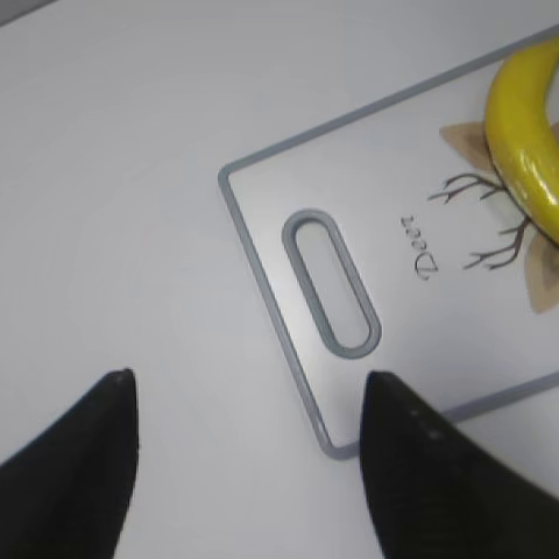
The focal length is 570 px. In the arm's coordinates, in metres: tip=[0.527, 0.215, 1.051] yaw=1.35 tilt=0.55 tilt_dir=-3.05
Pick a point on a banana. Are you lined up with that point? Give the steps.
Banana: pixel (538, 174)
Spot straight below the gripper: (313, 370)
Error right in the picture ≈ 0.140 m
Error up in the picture ≈ 0.122 m
Picture right, in the arm's axes = (cos(yaw), sin(yaw)) = (cos(1.35), sin(1.35)) = (0.219, 0.976)
Picture up, in the arm's axes = (-sin(yaw), cos(yaw)) = (-0.976, 0.219)
Move = error right × picture right + error up × picture up = 0.140 × (0.219, 0.976) + 0.122 × (-0.976, 0.219) = (-0.088, 0.163) m
Goal = tip + move = (0.527, 0.215) + (-0.088, 0.163) = (0.439, 0.378) m
Length of the move = √((-0.088)² + 0.163²) = 0.185 m
Lined up (within 0.02 m)? 0.185 ≥ 0.02, so no
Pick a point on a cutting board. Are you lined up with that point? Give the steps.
Cutting board: pixel (395, 256)
Spot straight below the gripper: (313, 370)
Error right in the picture ≈ 0.055 m
Error up in the picture ≈ 0.077 m
Picture right, in the arm's axes = (cos(yaw), sin(yaw)) = (cos(1.35), sin(1.35)) = (0.219, 0.976)
Picture up, in the arm's axes = (-sin(yaw), cos(yaw)) = (-0.976, 0.219)
Move = error right × picture right + error up × picture up = 0.055 × (0.219, 0.976) + 0.077 × (-0.976, 0.219) = (-0.063, 0.071) m
Goal = tip + move = (0.527, 0.215) + (-0.063, 0.071) = (0.464, 0.286) m
Length of the move = √((-0.063)² + 0.071²) = 0.095 m
Lined up (within 0.02 m)? 0.095 ≥ 0.02, so no
